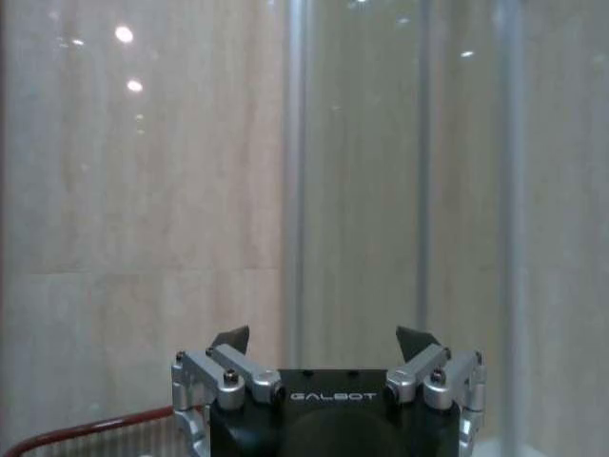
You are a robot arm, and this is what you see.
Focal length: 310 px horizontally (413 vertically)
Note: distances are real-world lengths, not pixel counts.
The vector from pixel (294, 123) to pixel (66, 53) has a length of 463 millimeters.
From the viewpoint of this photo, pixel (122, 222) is 627 millimeters away.
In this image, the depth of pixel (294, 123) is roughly 737 millimeters.
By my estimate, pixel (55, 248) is 589 millimeters from the camera.
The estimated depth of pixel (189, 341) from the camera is 662 millimeters.
